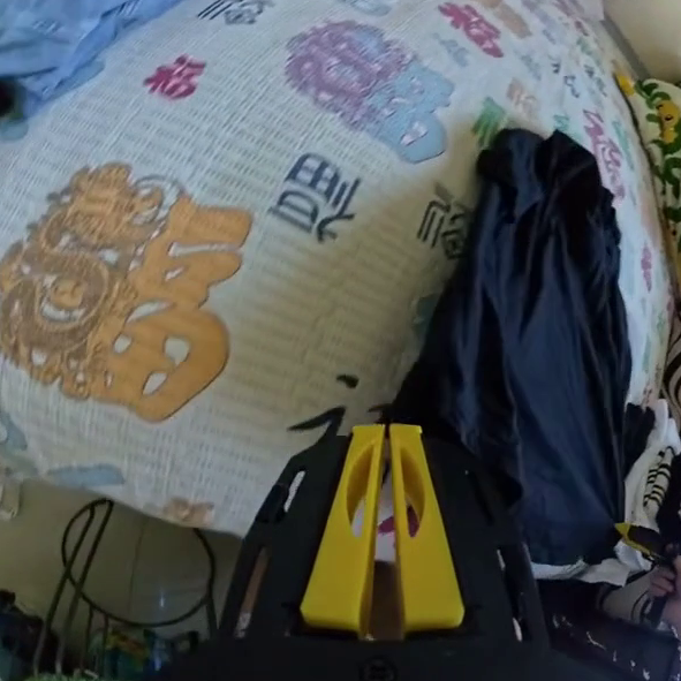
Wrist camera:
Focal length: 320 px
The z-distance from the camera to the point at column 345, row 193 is 27.2 centimetres.
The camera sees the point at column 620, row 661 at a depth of 26.7 centimetres.
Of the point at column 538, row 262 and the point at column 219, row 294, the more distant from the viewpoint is the point at column 538, row 262.
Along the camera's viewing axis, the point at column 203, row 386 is 22.9 centimetres out.
